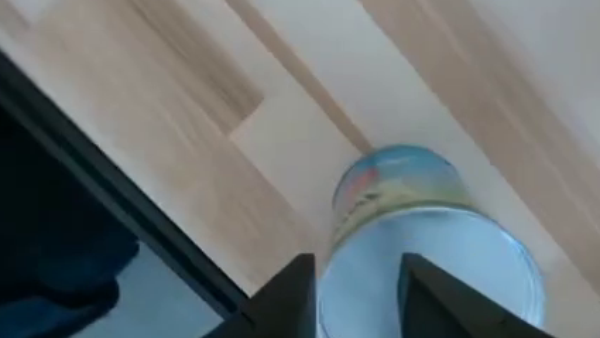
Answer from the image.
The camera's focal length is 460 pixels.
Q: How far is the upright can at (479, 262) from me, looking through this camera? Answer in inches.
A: It's 5 inches away.
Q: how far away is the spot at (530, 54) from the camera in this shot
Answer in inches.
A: About 8 inches.
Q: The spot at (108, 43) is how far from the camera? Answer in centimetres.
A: About 22 centimetres.
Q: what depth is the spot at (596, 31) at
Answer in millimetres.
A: 194 millimetres or so.
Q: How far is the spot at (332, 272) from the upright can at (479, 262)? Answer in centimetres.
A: Just about 4 centimetres.
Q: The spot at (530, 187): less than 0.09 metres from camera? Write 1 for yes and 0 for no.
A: 0
